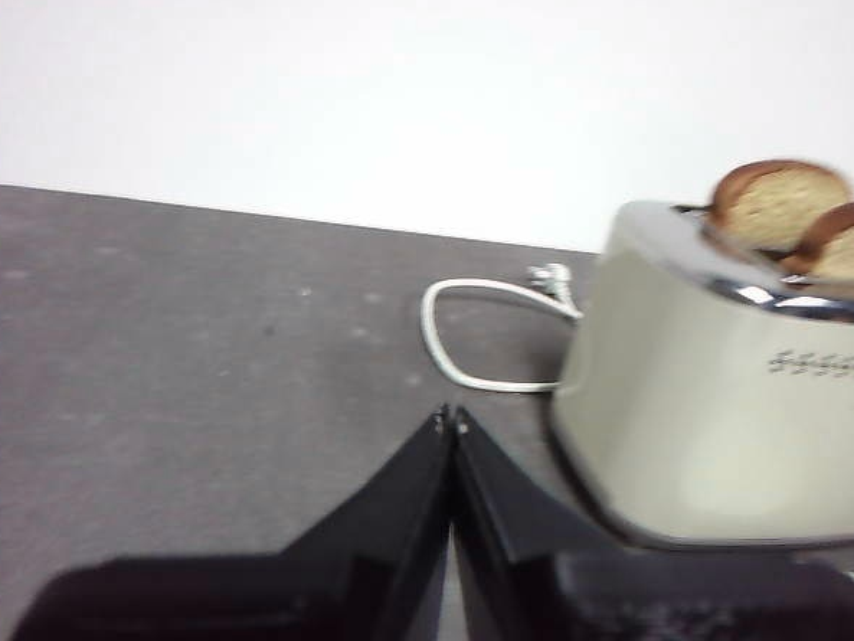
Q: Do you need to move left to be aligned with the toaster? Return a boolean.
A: False
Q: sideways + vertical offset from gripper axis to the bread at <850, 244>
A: 209 millimeters to the right and 23 millimeters down.
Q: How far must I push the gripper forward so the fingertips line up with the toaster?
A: ~189 millimeters.
